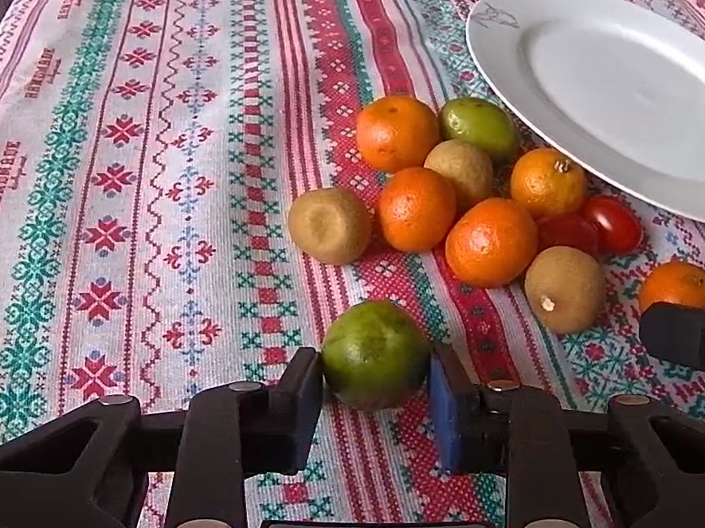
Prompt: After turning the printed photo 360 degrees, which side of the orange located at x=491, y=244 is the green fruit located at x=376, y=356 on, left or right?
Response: left

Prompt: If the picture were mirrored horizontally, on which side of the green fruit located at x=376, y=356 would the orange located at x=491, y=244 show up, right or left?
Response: left

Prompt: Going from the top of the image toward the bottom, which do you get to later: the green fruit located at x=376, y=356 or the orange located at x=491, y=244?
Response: the green fruit

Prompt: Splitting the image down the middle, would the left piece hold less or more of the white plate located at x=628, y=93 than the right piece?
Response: less

